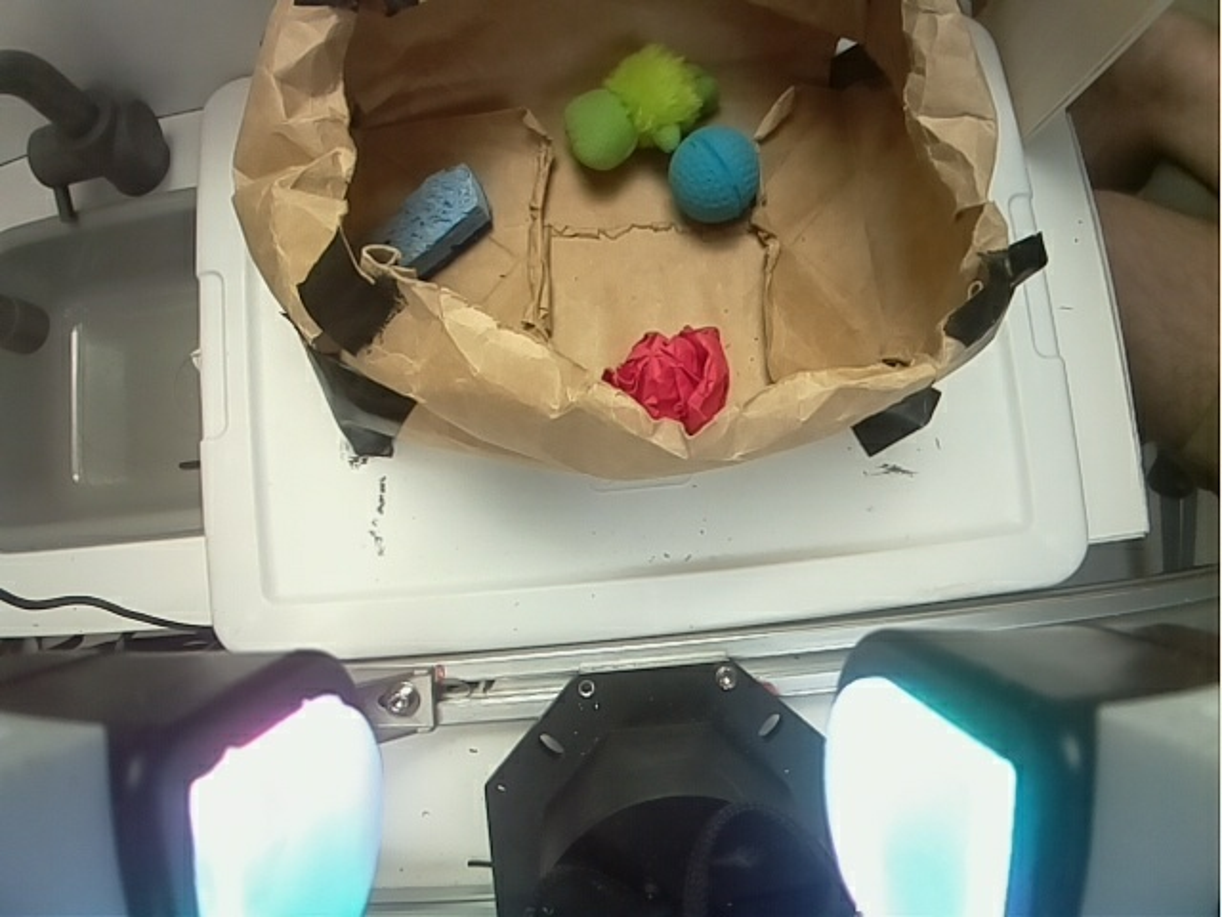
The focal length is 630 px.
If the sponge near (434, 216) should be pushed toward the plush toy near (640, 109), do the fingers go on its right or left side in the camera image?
Left
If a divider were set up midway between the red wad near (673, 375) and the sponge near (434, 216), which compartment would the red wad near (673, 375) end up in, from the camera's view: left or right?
Right
